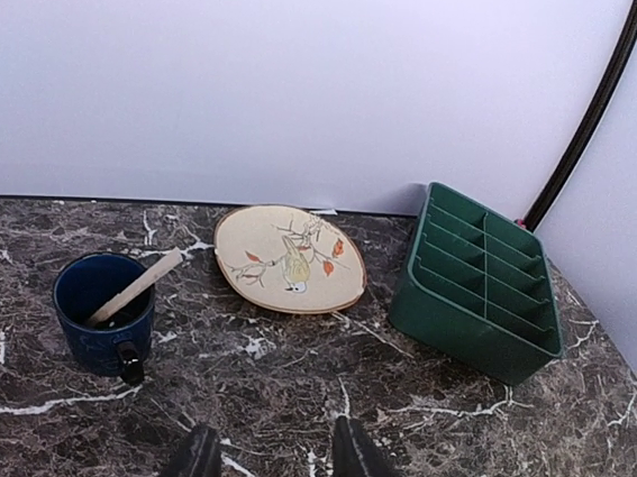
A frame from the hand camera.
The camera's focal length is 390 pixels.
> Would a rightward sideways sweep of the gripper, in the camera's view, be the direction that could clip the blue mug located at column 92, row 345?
No
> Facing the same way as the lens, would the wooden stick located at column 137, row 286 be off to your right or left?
Left
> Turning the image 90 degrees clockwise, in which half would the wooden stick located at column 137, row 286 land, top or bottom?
Top
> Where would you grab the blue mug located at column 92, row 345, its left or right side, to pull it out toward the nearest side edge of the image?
Left
